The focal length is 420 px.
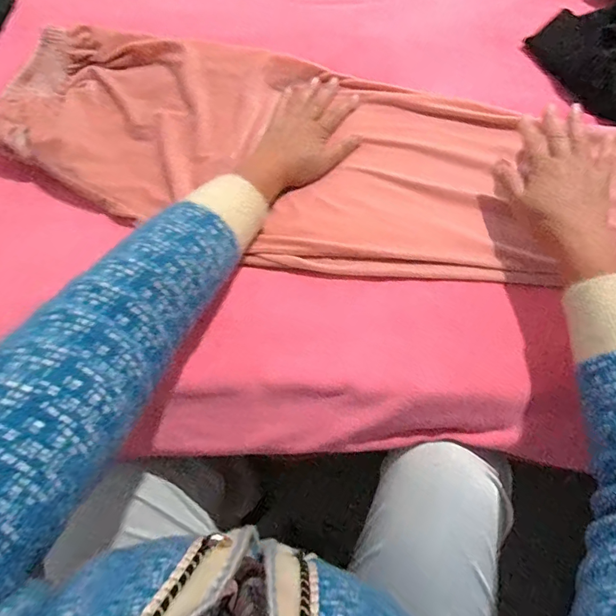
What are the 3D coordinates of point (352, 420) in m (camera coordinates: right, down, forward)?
(0.050, 0.113, 0.445)

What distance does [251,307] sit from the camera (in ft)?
1.502

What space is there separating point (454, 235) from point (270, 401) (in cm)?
26.9

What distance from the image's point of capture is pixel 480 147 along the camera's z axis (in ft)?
1.577

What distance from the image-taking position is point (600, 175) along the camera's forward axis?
37.6cm

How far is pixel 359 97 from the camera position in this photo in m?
0.532

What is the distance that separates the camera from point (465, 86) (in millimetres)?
520

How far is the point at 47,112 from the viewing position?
531 mm

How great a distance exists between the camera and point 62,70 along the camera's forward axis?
0.558 m

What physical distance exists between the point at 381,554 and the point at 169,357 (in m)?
0.300

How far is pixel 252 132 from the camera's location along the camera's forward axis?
532mm

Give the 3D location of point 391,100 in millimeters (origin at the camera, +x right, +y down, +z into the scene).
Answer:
(114, -277, 520)

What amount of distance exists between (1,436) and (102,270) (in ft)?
0.427

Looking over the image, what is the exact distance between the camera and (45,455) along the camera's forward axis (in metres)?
0.273

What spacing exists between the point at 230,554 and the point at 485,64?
2.009ft

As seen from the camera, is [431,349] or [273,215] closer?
[431,349]

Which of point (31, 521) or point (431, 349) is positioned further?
point (431, 349)

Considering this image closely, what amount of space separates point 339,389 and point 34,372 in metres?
0.252

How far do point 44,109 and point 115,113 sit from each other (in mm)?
74

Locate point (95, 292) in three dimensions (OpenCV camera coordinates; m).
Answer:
(-0.151, -0.014, 0.336)

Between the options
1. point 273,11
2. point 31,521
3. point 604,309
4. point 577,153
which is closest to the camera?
point 31,521

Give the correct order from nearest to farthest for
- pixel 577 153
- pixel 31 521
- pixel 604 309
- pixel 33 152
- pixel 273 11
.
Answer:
pixel 31 521, pixel 604 309, pixel 577 153, pixel 33 152, pixel 273 11
